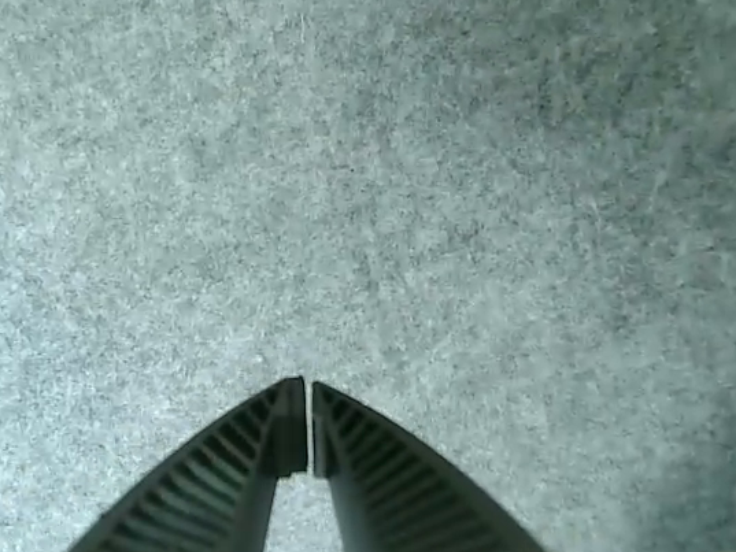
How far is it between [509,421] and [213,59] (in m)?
0.187

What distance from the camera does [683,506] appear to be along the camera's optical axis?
0.247 m

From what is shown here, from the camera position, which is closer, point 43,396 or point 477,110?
point 477,110

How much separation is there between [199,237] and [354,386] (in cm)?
9.1

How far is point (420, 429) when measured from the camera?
258 millimetres

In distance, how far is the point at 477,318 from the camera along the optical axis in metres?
0.247

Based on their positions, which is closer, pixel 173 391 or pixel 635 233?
pixel 635 233

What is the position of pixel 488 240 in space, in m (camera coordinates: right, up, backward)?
(0.047, 0.014, -0.242)

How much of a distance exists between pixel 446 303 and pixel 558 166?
0.066 m

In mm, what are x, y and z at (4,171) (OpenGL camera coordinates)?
(-159, 46, -267)

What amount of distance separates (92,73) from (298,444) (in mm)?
204

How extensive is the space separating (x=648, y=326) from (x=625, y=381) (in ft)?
0.075

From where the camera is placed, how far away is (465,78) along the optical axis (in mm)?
234

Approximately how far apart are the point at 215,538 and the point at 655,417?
8.16 inches

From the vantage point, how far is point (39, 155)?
0.264 m

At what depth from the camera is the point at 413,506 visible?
0.305 feet

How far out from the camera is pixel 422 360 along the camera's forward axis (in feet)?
0.830

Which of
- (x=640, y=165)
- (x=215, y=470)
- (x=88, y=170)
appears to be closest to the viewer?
(x=215, y=470)

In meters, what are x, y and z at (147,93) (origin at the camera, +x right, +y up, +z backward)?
(-0.090, 0.075, -0.252)

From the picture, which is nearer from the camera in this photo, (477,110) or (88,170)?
(477,110)

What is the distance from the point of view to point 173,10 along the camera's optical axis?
0.806 ft

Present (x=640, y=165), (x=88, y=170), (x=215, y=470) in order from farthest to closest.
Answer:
(x=88, y=170) → (x=640, y=165) → (x=215, y=470)

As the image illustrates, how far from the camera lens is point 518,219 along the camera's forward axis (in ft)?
0.784
